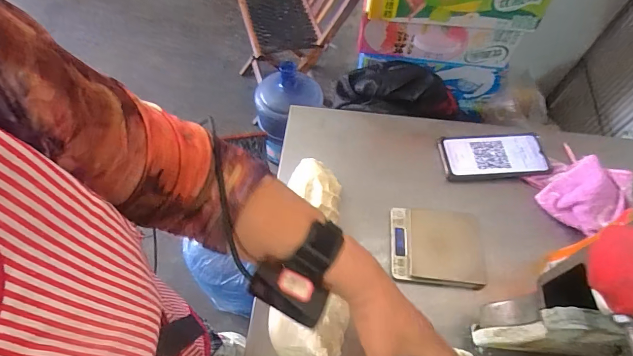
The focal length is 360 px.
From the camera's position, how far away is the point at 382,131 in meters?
0.61

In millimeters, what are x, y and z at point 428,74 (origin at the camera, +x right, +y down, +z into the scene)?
(249, -230, 807)

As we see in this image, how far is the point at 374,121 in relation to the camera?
2.041 ft

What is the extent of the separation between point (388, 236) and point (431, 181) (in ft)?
0.42

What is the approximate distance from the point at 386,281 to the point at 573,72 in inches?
45.91

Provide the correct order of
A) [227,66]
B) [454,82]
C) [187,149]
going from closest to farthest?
[187,149], [454,82], [227,66]

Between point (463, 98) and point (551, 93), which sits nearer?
point (463, 98)

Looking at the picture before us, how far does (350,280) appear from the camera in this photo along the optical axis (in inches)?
13.08

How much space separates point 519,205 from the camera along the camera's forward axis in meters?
0.56

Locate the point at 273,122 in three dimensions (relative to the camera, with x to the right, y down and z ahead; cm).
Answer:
(-14.7, -18.9, 124.4)

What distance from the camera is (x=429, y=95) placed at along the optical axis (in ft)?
2.58

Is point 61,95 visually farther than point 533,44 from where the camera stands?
No

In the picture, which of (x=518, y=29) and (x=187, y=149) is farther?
(x=518, y=29)

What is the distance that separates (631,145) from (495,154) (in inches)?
9.67

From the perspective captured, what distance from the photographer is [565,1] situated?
961 millimetres

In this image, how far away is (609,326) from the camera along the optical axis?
0.29 metres

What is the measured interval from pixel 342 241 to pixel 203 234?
5.13 inches

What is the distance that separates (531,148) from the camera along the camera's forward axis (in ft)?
1.95

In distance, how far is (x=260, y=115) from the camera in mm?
1264

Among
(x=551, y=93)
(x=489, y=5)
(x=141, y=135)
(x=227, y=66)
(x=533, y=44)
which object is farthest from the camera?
(x=227, y=66)

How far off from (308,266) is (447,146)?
37.0cm

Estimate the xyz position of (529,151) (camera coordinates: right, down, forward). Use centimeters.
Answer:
(34.8, -4.3, 59.2)

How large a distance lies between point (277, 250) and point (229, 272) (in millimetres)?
609
